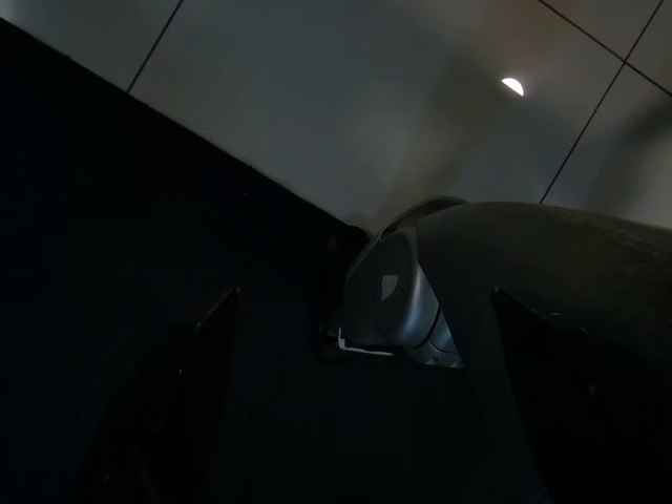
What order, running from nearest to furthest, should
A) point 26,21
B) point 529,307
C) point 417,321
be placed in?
1. point 529,307
2. point 417,321
3. point 26,21

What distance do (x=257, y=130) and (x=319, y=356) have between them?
1.036 ft

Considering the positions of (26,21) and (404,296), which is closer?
(404,296)

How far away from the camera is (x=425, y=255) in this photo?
0.647ft

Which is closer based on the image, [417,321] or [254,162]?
[417,321]

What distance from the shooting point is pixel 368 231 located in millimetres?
586

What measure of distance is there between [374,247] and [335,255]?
0.238m

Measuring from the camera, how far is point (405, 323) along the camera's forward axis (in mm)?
238

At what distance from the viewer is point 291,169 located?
575mm

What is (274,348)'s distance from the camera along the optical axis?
0.553 meters

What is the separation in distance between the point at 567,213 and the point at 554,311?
5.6 centimetres

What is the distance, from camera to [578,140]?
65.3 cm

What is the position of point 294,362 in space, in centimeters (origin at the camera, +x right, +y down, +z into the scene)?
(-5.6, 14.6, 55.7)

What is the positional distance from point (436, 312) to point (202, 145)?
1.403 feet

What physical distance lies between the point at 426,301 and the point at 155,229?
1.352 ft

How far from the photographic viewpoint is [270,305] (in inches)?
21.76

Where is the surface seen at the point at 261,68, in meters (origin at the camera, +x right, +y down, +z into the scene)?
(-0.101, -0.250, 0.568)

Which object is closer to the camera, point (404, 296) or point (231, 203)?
point (404, 296)

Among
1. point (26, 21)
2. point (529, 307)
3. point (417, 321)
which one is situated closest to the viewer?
point (529, 307)

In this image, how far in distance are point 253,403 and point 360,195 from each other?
0.314 metres

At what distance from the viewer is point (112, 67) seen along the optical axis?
1.750ft

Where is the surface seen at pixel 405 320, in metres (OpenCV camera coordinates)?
(0.039, 0.038, 0.238)

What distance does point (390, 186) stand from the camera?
23.49 inches
